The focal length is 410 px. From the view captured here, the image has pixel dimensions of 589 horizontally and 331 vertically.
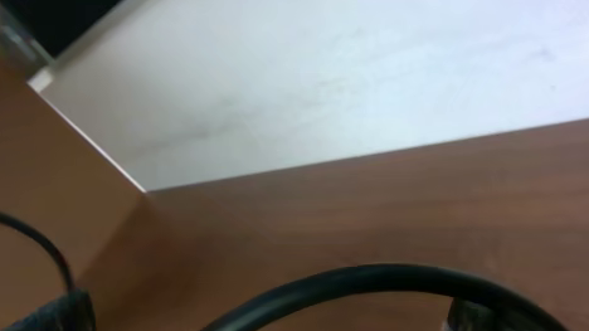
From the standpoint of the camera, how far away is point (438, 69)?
1.680 ft

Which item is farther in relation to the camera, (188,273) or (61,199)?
(61,199)

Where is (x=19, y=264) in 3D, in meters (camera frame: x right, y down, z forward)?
(-0.597, 0.216, 0.848)

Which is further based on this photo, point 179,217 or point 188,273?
point 179,217

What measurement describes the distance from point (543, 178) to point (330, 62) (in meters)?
0.292

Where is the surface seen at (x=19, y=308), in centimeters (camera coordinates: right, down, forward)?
(-58.8, 30.7, 83.4)

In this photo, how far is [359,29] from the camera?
0.514 metres

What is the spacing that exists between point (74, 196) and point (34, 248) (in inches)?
5.86

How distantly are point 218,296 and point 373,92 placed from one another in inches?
14.96

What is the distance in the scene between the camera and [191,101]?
0.744 metres

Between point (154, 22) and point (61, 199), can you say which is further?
point (61, 199)

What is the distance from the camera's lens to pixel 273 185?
756 millimetres

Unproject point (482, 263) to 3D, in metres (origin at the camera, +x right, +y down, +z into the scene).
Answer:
(0.192, 0.101, 0.426)

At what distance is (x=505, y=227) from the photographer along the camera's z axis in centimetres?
44.1

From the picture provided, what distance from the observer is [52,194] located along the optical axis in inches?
36.49

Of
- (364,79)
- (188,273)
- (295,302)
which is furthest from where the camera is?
(188,273)

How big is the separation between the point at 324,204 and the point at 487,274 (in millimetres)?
272

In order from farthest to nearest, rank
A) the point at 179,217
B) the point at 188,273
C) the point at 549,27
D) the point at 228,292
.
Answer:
the point at 179,217 > the point at 188,273 > the point at 228,292 > the point at 549,27

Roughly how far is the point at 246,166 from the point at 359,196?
30.0 cm

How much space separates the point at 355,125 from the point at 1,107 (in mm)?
781

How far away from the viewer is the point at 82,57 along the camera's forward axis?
2.557ft

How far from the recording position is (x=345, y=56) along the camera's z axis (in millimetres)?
549

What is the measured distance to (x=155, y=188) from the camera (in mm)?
1064
